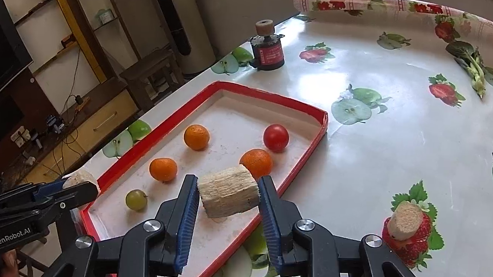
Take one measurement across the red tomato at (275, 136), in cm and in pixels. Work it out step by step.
Physical size ≈ 3.1 cm
Endpoints: (266, 128), (285, 146)
Size in the image = √((285 - 266)² + (146 - 128)²) = 26 px
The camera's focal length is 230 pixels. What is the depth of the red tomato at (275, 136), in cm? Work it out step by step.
Depth = focal length · physical size / size in the image = 230 · 3.1 / 26 = 27.4 cm
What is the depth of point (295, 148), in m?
0.275
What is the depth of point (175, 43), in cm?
197.5
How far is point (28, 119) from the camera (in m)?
1.454
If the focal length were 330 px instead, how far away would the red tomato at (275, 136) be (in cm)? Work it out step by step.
Depth = focal length · physical size / size in the image = 330 · 3.1 / 26 = 39.3 cm
